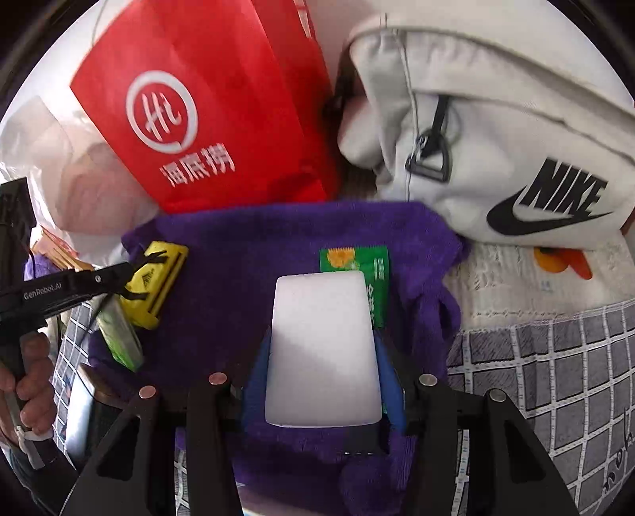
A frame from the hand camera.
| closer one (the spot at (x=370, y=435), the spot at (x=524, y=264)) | spot at (x=370, y=435) |
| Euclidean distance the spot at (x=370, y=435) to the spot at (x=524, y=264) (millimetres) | 182 |
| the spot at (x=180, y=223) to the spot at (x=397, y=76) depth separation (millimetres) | 132 |
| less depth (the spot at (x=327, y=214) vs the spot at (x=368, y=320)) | spot at (x=368, y=320) |
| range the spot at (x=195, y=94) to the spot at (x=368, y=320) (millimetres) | 190 |
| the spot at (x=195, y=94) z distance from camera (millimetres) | 127 |
